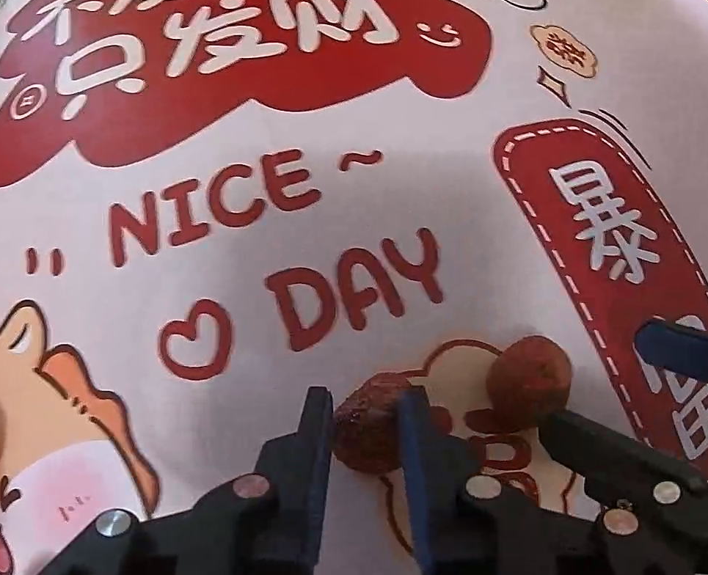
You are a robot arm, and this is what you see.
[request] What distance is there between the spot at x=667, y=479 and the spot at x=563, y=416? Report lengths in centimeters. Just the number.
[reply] 3.8
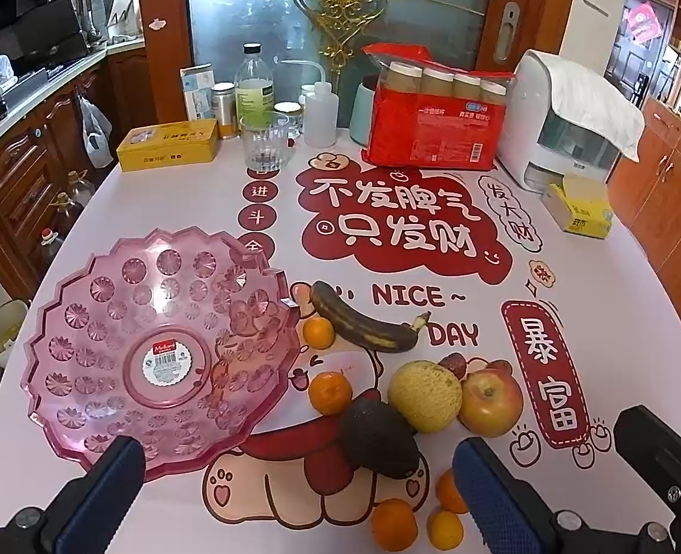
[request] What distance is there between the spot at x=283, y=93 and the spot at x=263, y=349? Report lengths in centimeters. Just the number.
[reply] 59.9
